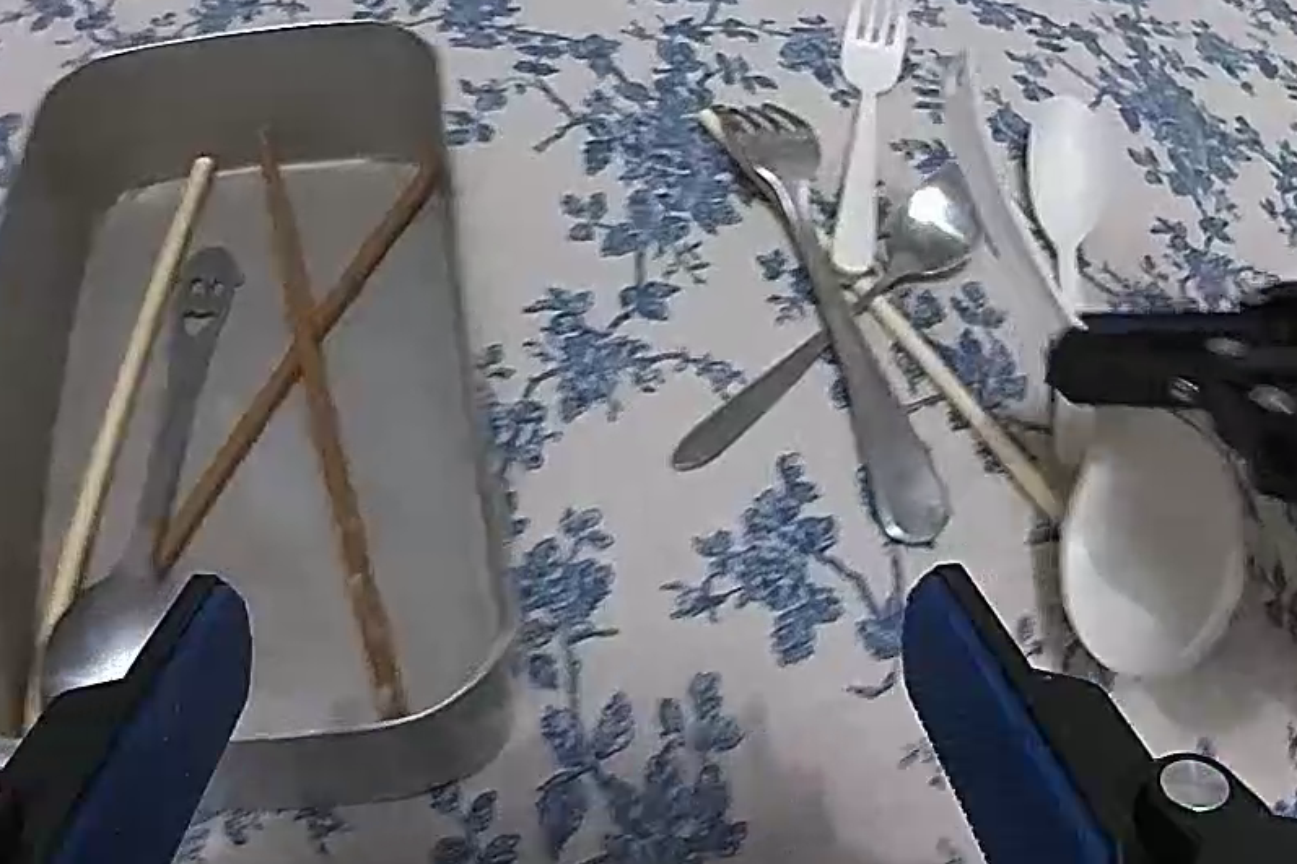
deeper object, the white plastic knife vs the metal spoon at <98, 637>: white plastic knife
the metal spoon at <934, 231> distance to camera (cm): 30.6
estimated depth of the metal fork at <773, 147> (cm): 32.6
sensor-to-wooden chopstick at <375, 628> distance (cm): 22.5
